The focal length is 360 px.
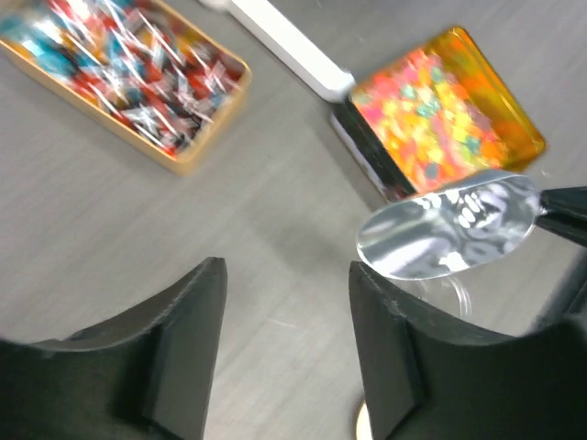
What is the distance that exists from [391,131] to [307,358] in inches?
9.92

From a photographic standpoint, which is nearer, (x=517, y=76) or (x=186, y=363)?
(x=186, y=363)

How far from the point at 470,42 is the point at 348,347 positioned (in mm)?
347

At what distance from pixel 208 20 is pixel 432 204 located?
319 millimetres

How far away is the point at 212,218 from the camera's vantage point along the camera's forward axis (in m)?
0.349

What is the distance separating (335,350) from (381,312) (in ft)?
0.911

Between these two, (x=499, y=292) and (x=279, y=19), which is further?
(x=499, y=292)

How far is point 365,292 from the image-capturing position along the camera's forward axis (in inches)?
4.56

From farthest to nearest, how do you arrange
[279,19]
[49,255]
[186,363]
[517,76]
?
[517,76]
[279,19]
[49,255]
[186,363]

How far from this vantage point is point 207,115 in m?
0.342

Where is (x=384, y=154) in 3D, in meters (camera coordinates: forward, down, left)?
(0.341, -0.064, -0.086)

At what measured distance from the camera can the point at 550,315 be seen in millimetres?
418

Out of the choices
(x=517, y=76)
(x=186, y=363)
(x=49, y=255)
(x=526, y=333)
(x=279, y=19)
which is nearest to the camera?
(x=186, y=363)

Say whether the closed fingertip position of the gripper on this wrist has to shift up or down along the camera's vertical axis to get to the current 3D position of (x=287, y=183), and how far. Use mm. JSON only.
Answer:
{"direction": "up", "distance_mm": 57}

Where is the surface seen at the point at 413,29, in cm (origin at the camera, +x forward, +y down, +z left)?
(43.6, -23.5, -14.5)

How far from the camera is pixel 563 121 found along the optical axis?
0.463 meters

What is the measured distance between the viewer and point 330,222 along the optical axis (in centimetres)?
37.4

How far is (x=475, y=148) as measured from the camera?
411 mm

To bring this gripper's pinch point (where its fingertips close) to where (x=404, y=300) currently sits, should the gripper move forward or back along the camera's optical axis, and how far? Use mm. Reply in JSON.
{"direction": "back", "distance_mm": 51}

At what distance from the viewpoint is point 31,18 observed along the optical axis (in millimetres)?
327

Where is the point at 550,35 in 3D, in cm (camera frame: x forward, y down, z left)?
(48.2, -25.3, -34.7)

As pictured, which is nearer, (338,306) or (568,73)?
(338,306)

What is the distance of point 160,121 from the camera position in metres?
0.333

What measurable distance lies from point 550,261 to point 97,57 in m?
0.536

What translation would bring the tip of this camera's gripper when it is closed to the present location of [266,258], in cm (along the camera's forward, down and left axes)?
(20.5, 1.7, 2.4)

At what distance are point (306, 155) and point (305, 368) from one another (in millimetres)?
214

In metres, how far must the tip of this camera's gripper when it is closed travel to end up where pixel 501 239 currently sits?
0.149
